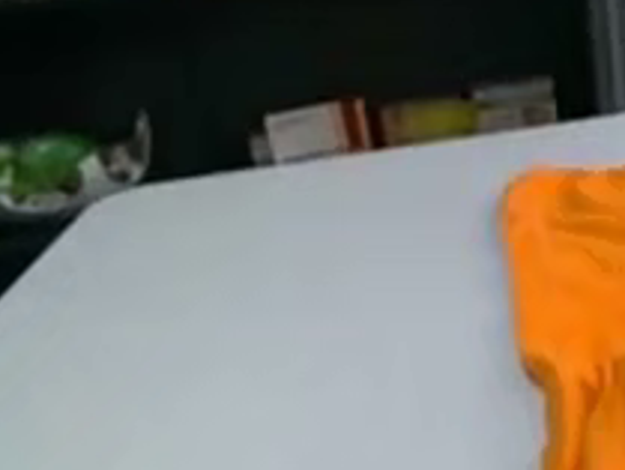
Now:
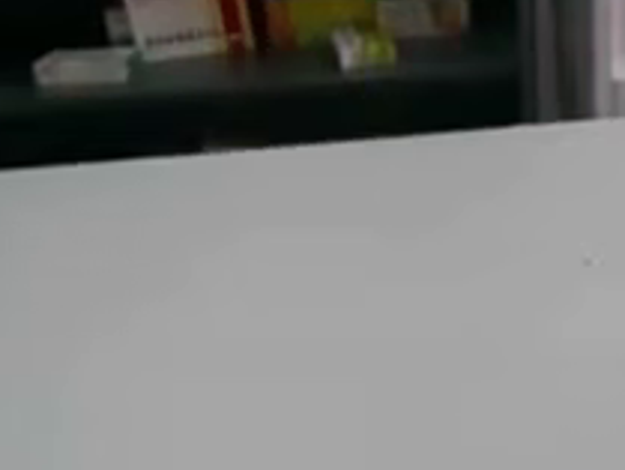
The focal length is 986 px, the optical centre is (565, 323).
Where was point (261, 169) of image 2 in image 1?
[434, 153]
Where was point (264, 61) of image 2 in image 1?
hidden
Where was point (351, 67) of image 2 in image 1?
hidden
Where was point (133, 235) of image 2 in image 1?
[356, 189]
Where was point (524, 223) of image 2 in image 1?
[620, 159]
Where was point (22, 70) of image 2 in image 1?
hidden
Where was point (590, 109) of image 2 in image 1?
out of view
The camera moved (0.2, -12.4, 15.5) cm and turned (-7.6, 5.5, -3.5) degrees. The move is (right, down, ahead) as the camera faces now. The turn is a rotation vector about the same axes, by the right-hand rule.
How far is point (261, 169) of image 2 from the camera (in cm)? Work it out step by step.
Match in image 1: (434, 153)
Lens distortion: small
With the camera's turn undone = (434, 153) rotated by (7.6, -5.5, 3.5) degrees = (345, -1)
Parallax in y = -1 - 169 = -170 px
Pixels from centre = -1 - 323 = -324 px
Depth = (focal length · move down - pixels from centre · move ahead) / parallax = (986 · (-12.4) - (-324) · 15.5) / (-170) = (-12226.4 - (-5022)) / (-170) = -7204.4 / (-170) = 42.4 cm
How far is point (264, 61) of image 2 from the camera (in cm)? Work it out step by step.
Match in image 1: hidden, so can't triangulate
Depth by eye ≈ 150.5 cm
